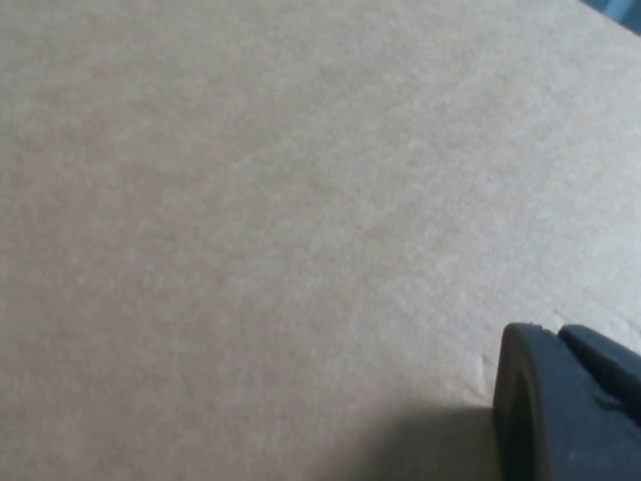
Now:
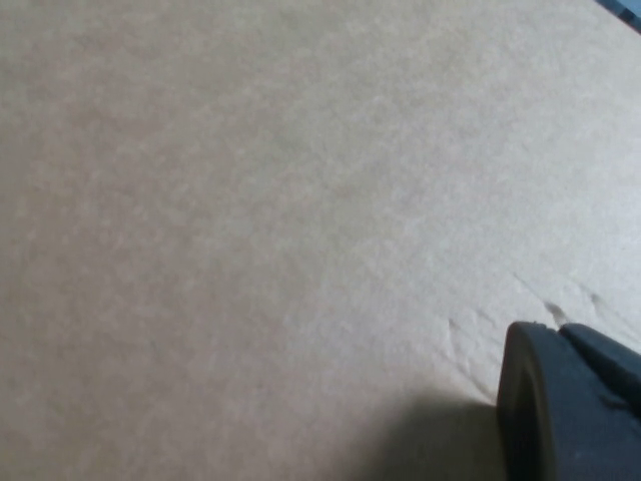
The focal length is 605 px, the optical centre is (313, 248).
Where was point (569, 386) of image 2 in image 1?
on the gripper
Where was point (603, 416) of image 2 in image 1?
on the gripper
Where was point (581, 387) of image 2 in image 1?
on the gripper
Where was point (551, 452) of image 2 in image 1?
on the gripper
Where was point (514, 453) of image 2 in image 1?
on the gripper
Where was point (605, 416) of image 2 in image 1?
on the gripper
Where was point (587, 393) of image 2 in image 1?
on the gripper
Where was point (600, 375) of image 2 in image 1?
on the gripper
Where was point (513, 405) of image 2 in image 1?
on the gripper
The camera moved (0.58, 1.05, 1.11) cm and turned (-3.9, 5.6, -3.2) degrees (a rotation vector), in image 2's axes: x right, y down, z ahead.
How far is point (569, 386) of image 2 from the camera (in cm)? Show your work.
Match in image 1: it moves with the camera, so can't triangulate
Depth by eye ≈ 9.3 cm
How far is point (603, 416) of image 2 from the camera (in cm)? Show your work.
Match in image 1: it moves with the camera, so can't triangulate
Depth by eye ≈ 8.4 cm
